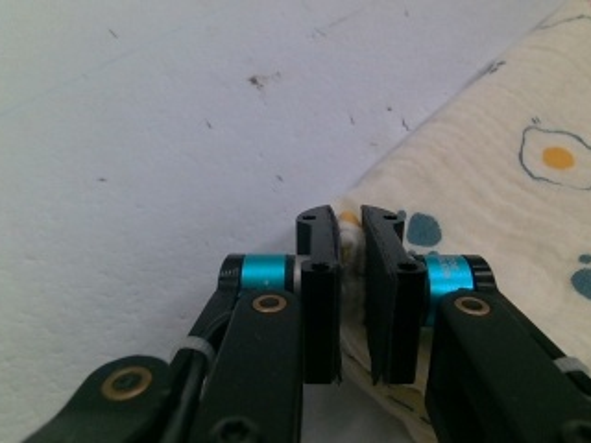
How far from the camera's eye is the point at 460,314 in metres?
0.07

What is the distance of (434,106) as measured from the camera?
0.524 feet

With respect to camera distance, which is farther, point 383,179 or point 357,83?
point 357,83

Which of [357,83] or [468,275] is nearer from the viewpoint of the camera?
[468,275]

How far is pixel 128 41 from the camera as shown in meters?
0.15

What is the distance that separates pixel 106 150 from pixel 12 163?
0.03 metres

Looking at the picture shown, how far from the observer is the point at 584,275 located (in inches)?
4.30

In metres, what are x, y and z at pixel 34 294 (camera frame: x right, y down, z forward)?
(-0.069, 0.019, 0.107)

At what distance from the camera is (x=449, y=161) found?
0.12 meters

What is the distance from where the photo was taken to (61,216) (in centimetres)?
11.8

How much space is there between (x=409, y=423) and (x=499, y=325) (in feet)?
0.12

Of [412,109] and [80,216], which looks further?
[412,109]

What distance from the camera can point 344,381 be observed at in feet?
0.32

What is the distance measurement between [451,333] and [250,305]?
3.4 cm

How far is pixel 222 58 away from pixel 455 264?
0.12m

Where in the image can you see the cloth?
(542, 185)

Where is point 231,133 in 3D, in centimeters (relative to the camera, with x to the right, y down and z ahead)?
(-2.2, -3.0, 14.0)

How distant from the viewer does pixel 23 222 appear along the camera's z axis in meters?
0.12
